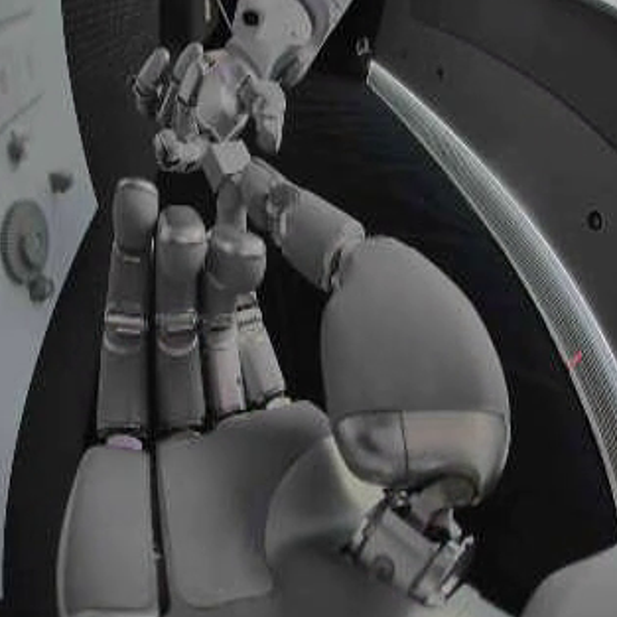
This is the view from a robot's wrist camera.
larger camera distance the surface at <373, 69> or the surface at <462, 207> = surface at <373, 69>
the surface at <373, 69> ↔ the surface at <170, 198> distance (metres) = 1.96
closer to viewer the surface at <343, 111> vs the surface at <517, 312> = surface at <517, 312>
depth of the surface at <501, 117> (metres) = 1.02
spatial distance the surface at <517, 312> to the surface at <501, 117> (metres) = 0.79
